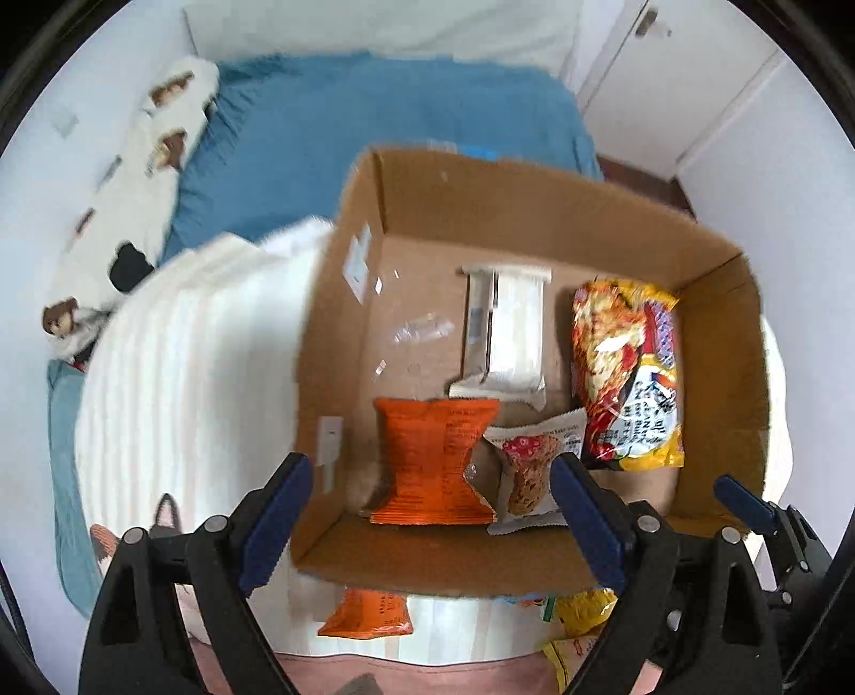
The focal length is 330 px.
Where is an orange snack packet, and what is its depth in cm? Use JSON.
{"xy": [433, 460], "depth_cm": 20.7}
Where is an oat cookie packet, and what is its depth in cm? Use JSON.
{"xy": [529, 460], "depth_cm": 21.5}
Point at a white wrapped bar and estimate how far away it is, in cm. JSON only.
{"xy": [508, 326], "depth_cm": 23.6}
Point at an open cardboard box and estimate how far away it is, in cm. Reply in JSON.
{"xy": [535, 214], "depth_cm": 22.2}
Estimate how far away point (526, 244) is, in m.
0.261
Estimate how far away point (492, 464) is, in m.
0.243
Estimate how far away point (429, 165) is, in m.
0.188
